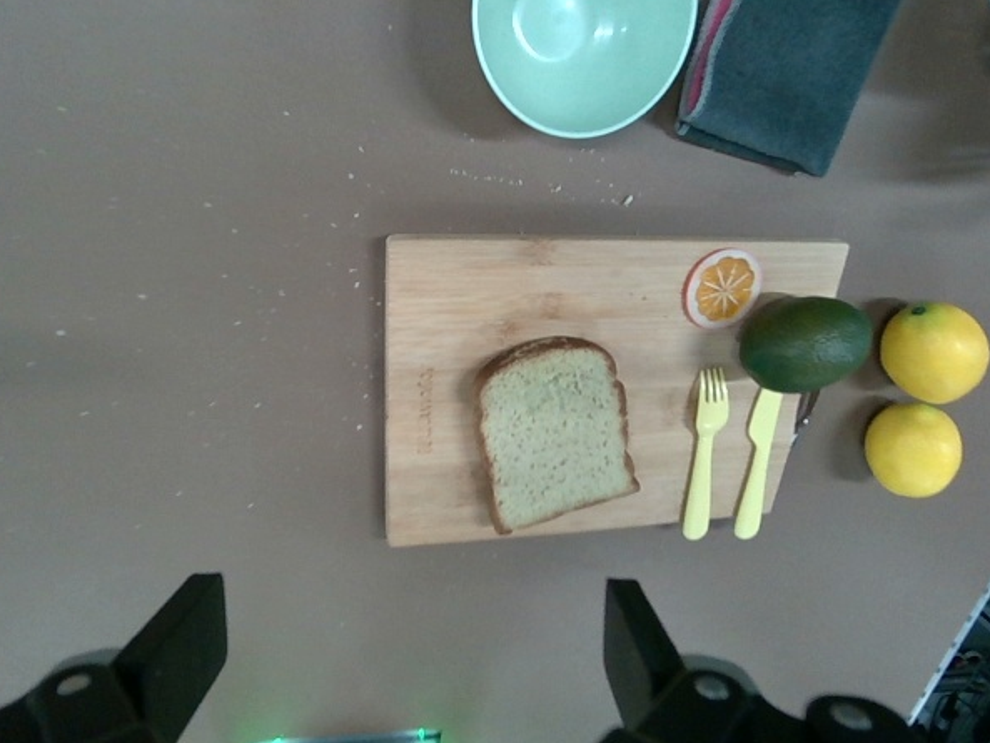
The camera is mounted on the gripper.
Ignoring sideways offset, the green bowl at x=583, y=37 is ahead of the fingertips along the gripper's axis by 234 mm.
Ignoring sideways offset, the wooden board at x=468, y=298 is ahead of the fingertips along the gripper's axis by 270 mm.
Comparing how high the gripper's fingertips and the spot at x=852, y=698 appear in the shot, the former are higher.
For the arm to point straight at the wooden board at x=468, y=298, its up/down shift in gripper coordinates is 68 mm up.
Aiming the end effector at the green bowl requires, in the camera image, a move up.
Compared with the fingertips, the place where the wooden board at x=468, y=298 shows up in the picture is higher.
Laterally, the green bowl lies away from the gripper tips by 83 mm right.
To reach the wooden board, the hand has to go right.
